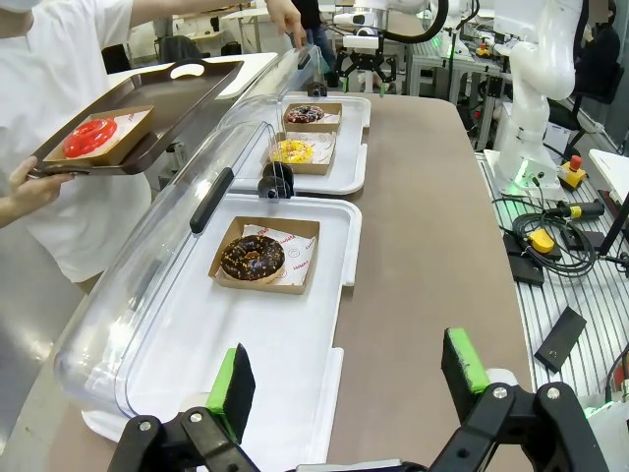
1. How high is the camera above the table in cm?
39.9
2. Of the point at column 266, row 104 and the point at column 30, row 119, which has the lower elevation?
point at column 266, row 104
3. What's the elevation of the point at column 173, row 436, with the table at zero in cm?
29.9
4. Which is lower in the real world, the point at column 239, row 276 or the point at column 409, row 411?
point at column 409, row 411
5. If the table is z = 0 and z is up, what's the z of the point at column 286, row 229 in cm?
2.3
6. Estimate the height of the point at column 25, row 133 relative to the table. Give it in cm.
24.7
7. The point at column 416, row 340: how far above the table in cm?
0.0
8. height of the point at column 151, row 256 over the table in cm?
18.3
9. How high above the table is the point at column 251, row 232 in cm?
2.5
